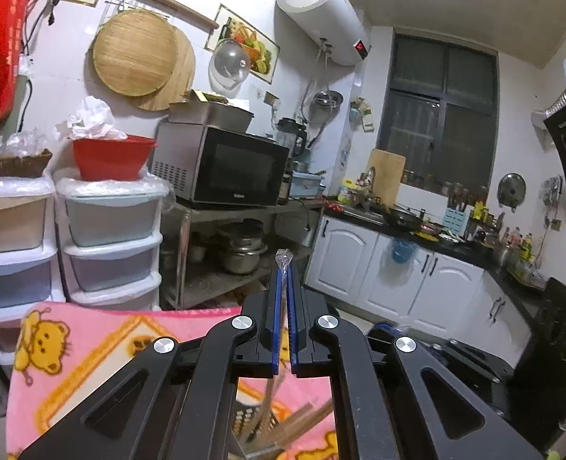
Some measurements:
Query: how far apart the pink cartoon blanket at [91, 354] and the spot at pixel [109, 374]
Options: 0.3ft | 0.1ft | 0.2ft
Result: 0.2ft
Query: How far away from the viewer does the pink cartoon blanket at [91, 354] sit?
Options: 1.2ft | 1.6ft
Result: 1.2ft
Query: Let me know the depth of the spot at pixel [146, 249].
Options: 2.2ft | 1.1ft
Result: 2.2ft
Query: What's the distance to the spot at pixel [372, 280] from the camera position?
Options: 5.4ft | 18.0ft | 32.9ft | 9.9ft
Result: 5.4ft
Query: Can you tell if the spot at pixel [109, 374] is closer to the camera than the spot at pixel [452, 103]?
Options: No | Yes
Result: Yes
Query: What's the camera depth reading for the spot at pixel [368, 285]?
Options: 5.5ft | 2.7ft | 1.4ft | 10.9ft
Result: 5.5ft
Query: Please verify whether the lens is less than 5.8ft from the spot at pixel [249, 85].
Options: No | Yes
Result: Yes
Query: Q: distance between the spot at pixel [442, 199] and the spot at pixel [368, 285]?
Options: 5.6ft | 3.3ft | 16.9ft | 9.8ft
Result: 3.3ft
